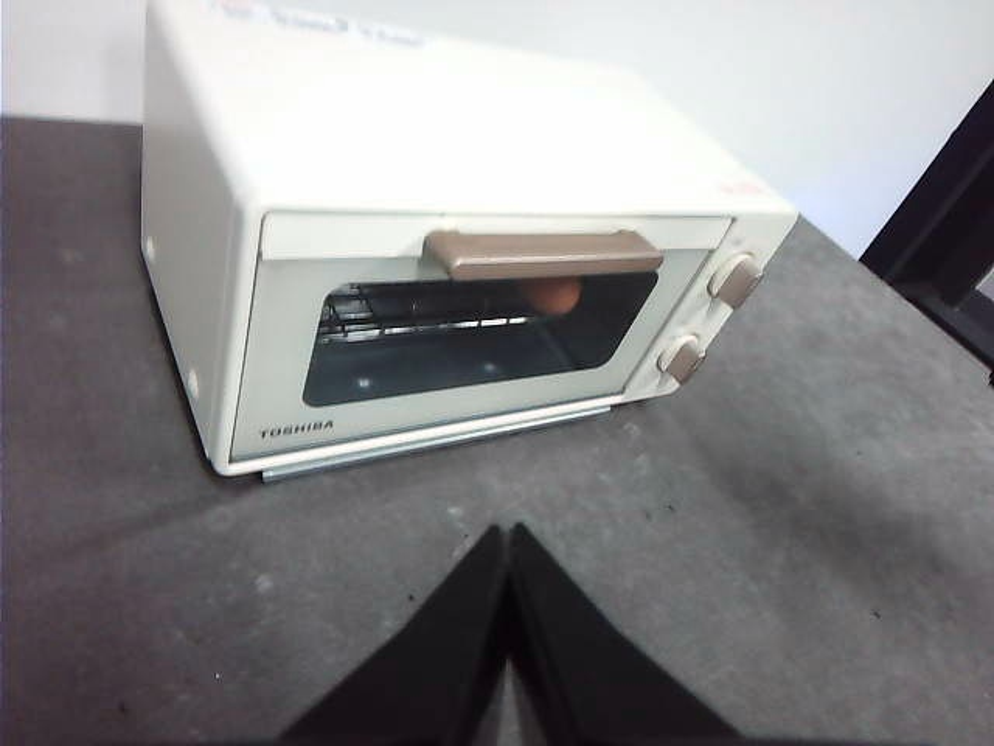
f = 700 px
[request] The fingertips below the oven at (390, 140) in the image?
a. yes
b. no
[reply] a
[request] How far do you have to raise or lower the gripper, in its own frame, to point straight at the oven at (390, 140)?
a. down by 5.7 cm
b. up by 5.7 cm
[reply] b
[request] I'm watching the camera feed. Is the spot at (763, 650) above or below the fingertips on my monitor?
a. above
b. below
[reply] b
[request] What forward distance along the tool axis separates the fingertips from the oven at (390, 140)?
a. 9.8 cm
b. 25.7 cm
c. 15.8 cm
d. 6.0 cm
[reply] b
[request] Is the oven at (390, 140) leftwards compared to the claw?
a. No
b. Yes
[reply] b
